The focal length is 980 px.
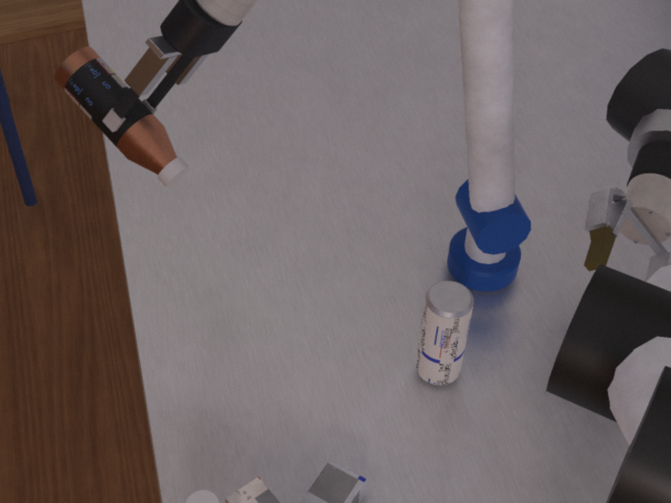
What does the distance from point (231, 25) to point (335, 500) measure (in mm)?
485

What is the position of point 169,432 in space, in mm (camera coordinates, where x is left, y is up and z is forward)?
(187, -203, 1094)

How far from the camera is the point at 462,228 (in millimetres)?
1319

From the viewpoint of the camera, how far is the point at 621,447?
1.094m

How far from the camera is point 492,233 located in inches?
45.97

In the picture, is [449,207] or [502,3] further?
[449,207]

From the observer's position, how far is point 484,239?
1.171 m

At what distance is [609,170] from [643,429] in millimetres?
910

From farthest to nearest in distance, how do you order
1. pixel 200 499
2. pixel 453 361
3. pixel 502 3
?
pixel 453 361
pixel 502 3
pixel 200 499

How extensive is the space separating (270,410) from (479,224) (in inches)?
12.96

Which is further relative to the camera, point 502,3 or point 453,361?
point 453,361

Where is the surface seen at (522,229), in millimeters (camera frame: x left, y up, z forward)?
(-225, 27, 1177)

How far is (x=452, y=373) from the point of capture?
1128mm

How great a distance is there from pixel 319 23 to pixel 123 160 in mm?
443

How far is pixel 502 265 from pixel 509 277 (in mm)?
20

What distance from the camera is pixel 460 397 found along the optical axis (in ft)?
3.720

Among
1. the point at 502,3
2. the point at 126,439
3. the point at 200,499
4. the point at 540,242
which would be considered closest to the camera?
the point at 200,499

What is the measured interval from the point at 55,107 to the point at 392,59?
3.858ft

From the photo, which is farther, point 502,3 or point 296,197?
point 296,197

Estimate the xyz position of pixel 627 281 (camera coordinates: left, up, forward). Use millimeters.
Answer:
(-204, -21, 682)

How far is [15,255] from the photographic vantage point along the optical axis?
2104 mm

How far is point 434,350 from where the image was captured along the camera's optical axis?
3.591ft

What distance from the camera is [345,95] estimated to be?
1.505m
